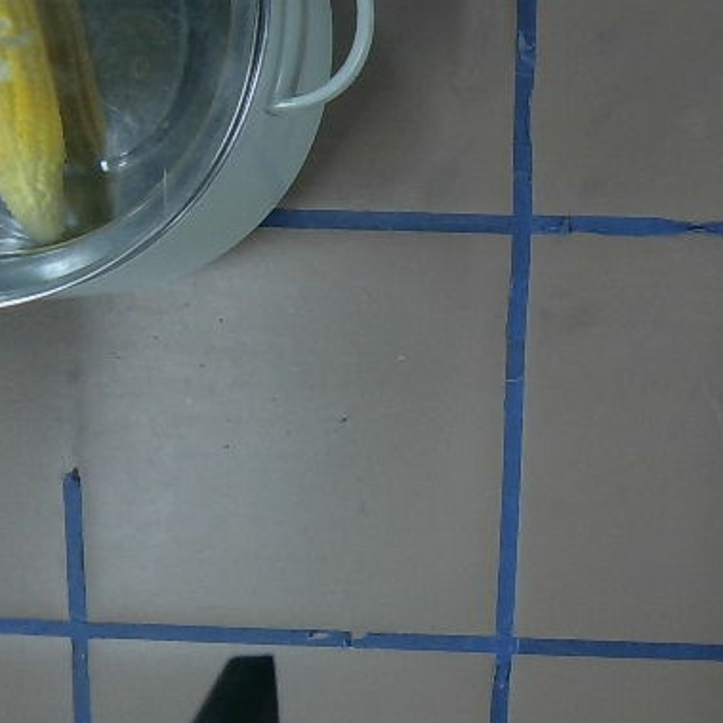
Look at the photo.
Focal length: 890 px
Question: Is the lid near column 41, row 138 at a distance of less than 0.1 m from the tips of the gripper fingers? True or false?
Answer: False.

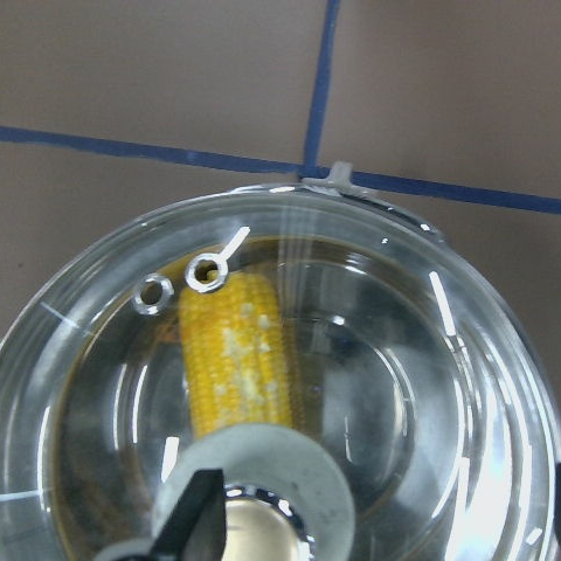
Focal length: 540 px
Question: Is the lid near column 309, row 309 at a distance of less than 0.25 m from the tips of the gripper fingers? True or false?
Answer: True.

